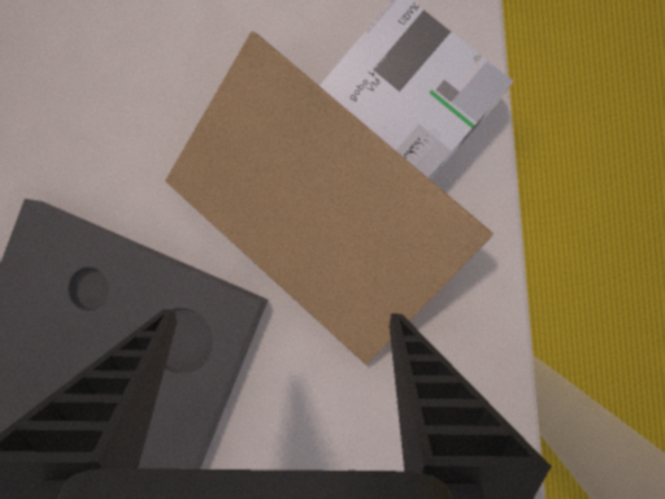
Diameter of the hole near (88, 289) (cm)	2.1 cm
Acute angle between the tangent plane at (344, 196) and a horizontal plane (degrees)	18°
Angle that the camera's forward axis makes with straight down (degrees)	8°
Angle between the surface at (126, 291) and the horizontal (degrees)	0°
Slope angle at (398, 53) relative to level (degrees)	0°
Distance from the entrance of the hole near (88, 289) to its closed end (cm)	0.6 cm
